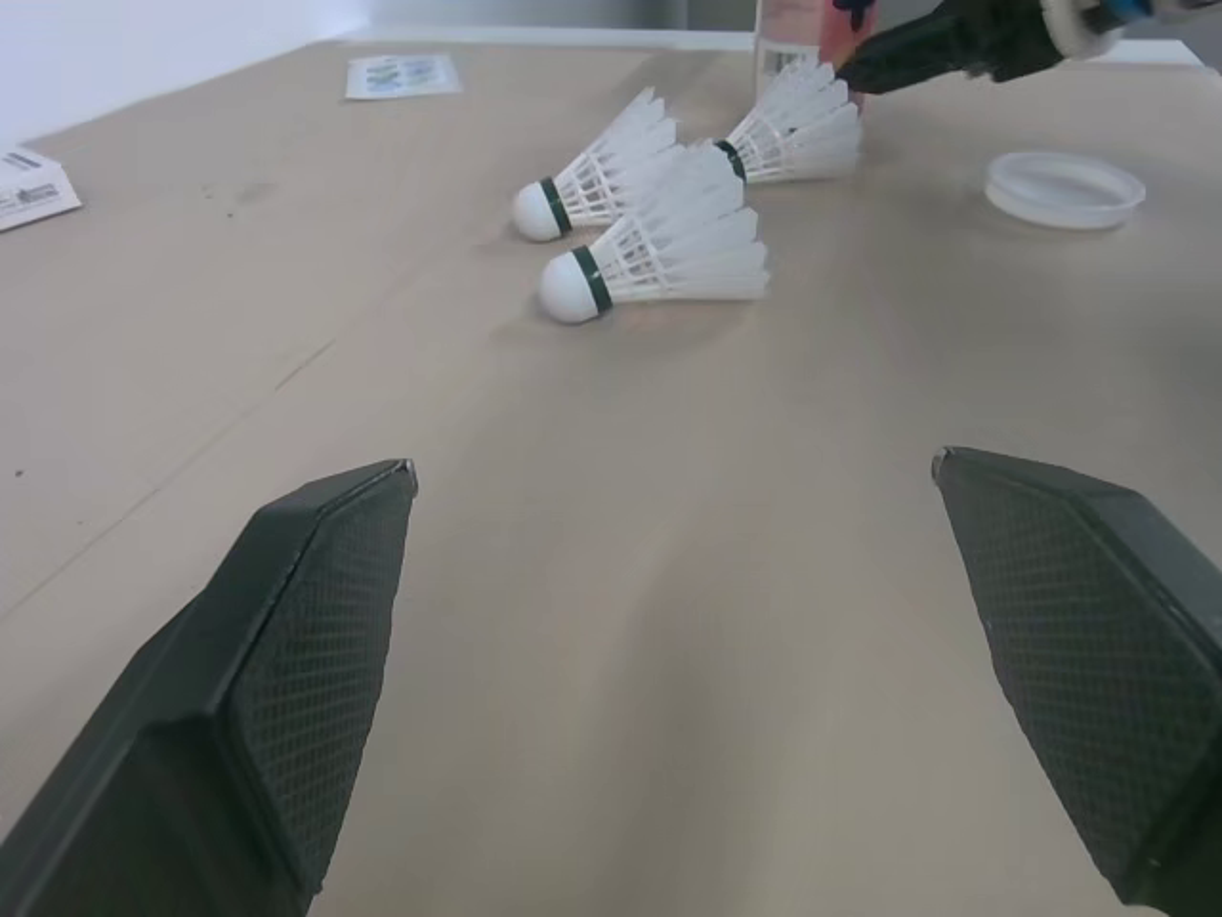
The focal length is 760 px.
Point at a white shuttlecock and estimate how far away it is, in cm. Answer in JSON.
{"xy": [634, 151], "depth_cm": 33.1}
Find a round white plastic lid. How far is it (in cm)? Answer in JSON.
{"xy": [1051, 190], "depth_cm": 35.3}
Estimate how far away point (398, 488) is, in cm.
9.5
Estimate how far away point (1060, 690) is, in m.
0.074
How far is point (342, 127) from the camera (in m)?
0.505
